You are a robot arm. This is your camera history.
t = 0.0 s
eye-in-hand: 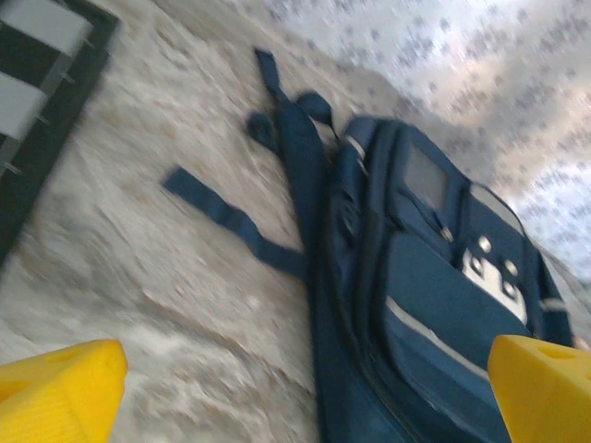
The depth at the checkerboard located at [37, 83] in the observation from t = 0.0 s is 228 mm.
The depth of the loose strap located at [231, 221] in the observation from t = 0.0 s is 313 mm.
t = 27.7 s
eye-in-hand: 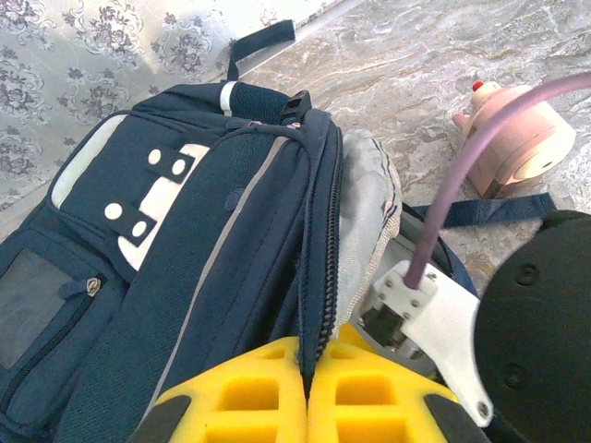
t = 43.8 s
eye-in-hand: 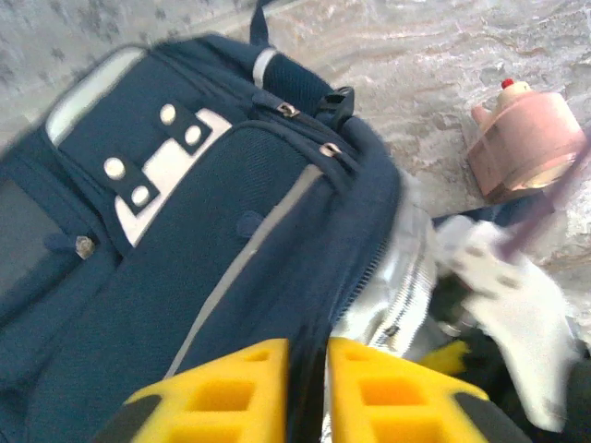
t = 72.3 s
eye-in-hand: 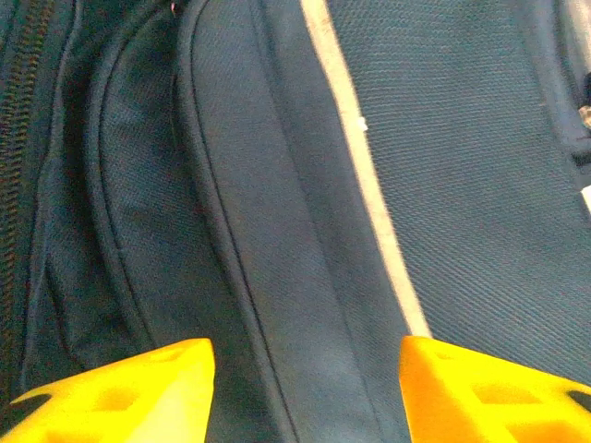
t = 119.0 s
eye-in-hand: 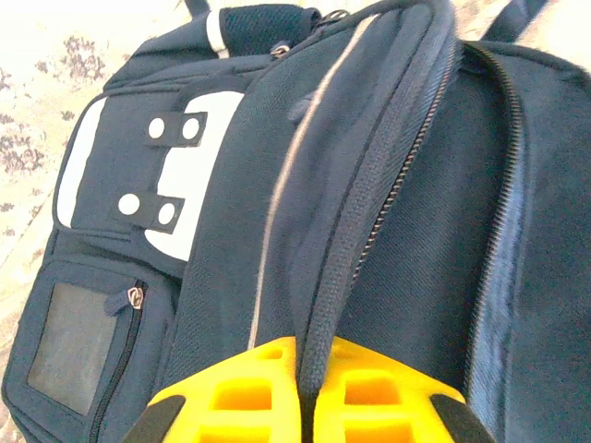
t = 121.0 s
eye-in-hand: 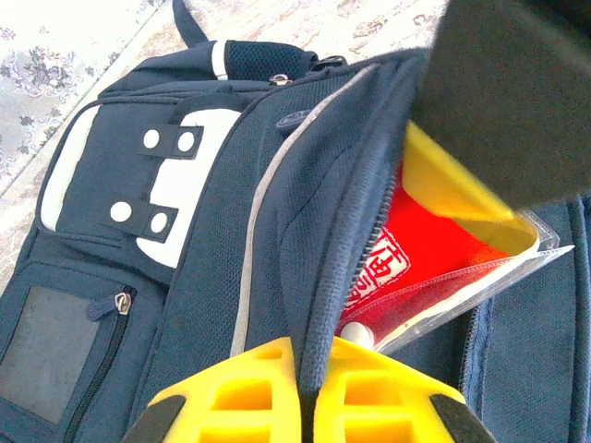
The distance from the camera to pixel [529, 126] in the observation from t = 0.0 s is 545 mm.
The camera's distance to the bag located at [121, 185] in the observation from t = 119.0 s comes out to 259 mm.
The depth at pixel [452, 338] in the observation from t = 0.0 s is 337 mm.
